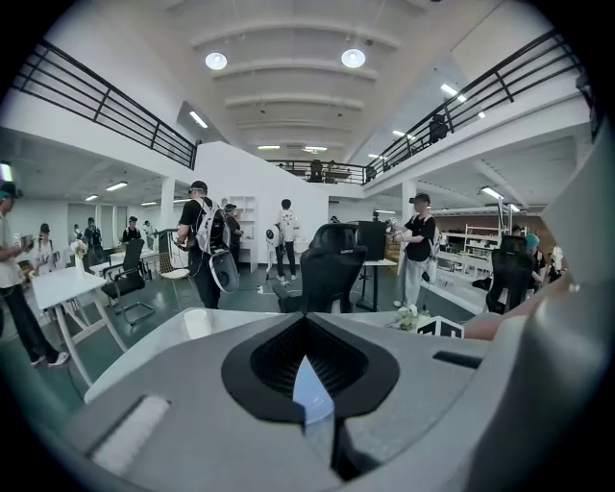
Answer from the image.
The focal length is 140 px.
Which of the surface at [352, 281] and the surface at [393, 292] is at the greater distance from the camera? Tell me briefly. Probably the surface at [393, 292].
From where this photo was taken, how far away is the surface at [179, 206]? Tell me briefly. Estimated at 4.67 meters.
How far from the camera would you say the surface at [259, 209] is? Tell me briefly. Somewhere near 3.60 meters.
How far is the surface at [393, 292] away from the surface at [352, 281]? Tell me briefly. Roughly 2.00 meters in a straight line.
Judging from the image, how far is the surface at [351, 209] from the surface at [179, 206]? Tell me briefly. My estimate is 7.07 meters.
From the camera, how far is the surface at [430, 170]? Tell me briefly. About 2.11 meters.
